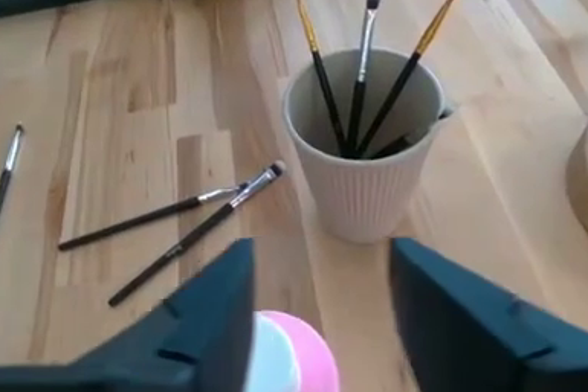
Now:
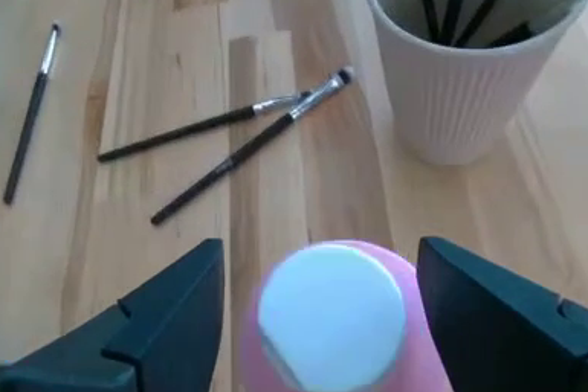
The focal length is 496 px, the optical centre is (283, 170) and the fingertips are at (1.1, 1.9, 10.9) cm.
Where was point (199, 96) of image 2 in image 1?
[151, 189]
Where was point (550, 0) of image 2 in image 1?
[419, 120]
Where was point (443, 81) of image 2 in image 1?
[348, 183]
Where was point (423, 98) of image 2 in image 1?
[334, 195]
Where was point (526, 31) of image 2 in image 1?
[403, 142]
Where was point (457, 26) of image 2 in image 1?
[358, 136]
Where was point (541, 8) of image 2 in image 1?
[413, 125]
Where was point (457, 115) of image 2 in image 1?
[361, 206]
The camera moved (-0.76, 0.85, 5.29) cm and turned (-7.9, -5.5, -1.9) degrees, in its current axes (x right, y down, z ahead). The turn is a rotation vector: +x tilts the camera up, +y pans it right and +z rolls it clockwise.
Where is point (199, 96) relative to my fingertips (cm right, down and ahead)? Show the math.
In image 1: (151, 189)
Lens distortion: small
Corrected for the turn = (151, 189) rotated by (7.9, 5.5, 1.9) degrees = (201, 117)
Shift in y = 117 - 96 = 21 px
Pixels from centre = 117 - 170 = -53 px
Depth = (focal length * move down - pixels from centre * move ahead) / shift = (496 * 0.85 - (-53) * 5.29) / 21 = (421.6 - (-280.37)) / 21 = 701.97 / 21 = 33.4 cm
Right of the camera = (x - centre x) * depth / focal length = (199 - 283) * 33.4 / 496 = -5.7 cm
Down from the camera = (y - centre y) * depth / focal length = (96 - 170) * 33.4 / 496 = -5.0 cm
Offset = (right, down, depth) - fingertips = (-5.7, -5.0, 33.4) - (1.1, 1.9, 10.9) = (-6.8, -6.9, 22.5) cm
If I closed now, would that point be between the fingertips? no
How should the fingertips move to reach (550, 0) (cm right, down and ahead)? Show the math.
In image 1: (419, 120)
Lens distortion: small
Corrected for the turn = (419, 120) rotated by (7.9, 5.5, 1.9) degrees = (479, 52)
Shift in x = 479 - 550 = -71 px
Pixels from centre = 479 - 283 = 196 px
Depth = (focal length * move right - pixels from centre * move ahead) / shift = (496 * (-0.76) - 196 * 5.29) / (-71) = (-376.96 - 1036.84) / (-71) = -1413.8 / (-71) = 19.9 cm
Right of the camera ≈ 10.8 cm
Down from the camera ≈ -7.0 cm
Offset = (right, down, depth) - fingertips = (10.8, -7.0, 19.9) - (1.1, 1.9, 10.9) = (9.7, -8.9, 9.0) cm
If I closed now, would that point be between the fingertips? no
